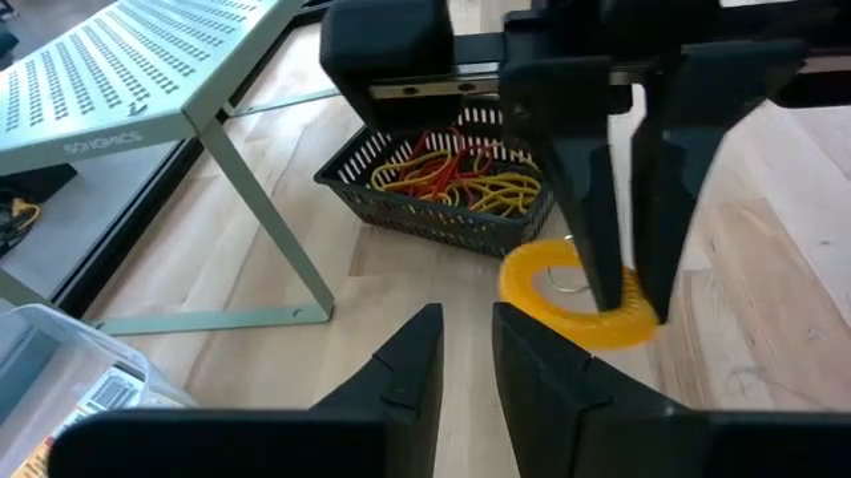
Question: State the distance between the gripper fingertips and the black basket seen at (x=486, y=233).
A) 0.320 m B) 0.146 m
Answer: B

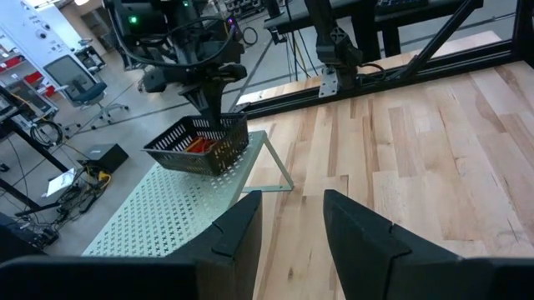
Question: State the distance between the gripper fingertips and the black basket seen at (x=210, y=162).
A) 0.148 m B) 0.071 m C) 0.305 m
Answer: C

